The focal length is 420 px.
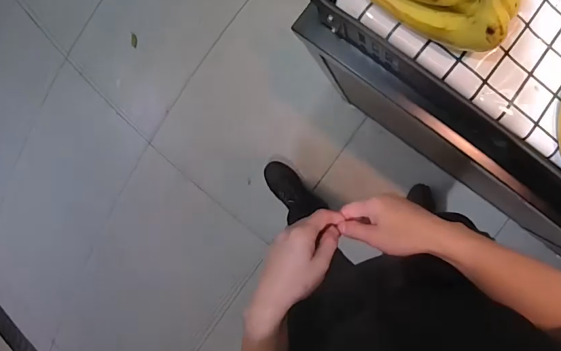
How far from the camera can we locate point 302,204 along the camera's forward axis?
1267 mm

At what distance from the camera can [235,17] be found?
1.413 m

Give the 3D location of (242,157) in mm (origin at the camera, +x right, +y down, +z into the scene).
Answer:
(-133, -63, 1463)

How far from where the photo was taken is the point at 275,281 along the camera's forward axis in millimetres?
423

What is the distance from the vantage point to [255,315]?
41.5 cm

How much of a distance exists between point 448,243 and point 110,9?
1.570 m

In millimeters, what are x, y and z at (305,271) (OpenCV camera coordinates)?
(24, 99, 424)

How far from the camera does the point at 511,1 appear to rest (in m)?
0.305

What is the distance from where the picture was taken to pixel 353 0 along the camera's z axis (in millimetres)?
432

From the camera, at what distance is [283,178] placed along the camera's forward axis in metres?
1.323

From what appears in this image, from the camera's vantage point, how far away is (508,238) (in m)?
1.245

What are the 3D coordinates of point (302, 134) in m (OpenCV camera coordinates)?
(0.073, -0.139, 1.408)

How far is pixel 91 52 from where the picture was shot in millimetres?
1512
